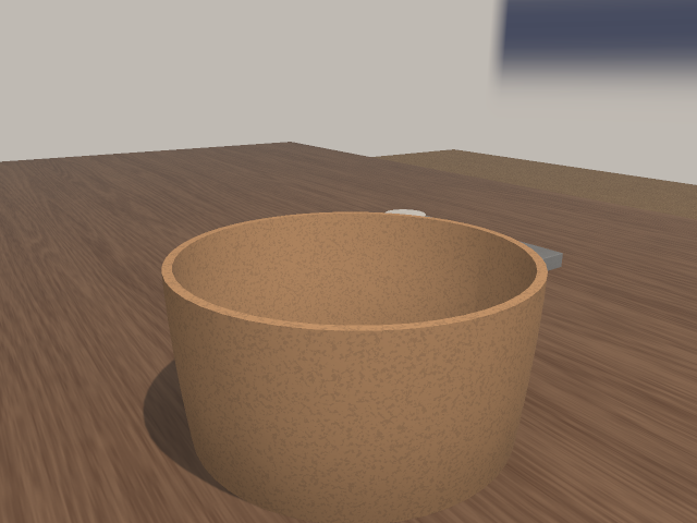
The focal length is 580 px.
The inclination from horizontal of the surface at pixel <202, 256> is 89 deg.
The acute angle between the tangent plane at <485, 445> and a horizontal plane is 84 deg.
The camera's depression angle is 18 deg.
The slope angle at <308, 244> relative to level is 88 deg.
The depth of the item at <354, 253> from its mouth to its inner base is 2.6 in.
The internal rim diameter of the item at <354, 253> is 5.5 in.
